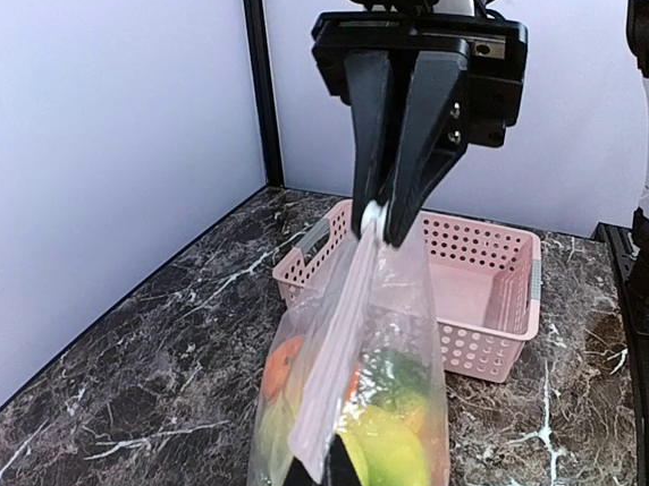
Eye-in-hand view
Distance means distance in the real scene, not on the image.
Between the point at (x=472, y=58) and the point at (x=36, y=390), the distance is twenty-three inches.
Between the point at (x=404, y=192) and the point at (x=599, y=211), the distance is twenty-eight inches.
Between the point at (x=186, y=66) and the point at (x=544, y=127), the distance is twenty-six inches.
The photo places the point at (x=532, y=382) at a depth of fifteen inches.
Ranking the point at (x=404, y=192) and the point at (x=599, y=211) by depth, the farther comes out as the point at (x=599, y=211).
Along the camera's viewing axis, the point at (x=186, y=66) is twenty-four inches out.
From where the picture was taken, the point at (x=36, y=390) is about fifteen inches away.
